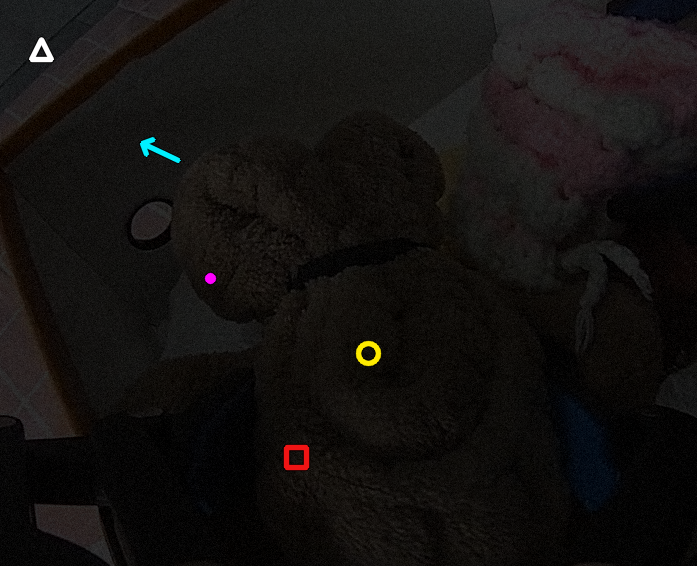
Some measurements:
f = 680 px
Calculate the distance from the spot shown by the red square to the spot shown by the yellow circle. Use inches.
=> 0.8
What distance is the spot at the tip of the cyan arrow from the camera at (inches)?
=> 9.1
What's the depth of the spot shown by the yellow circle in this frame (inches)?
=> 4.1
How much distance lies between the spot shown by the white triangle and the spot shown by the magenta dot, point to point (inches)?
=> 57.0
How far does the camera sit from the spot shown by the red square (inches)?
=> 3.8
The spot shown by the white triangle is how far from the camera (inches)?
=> 52.0
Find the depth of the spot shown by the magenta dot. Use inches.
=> 5.3
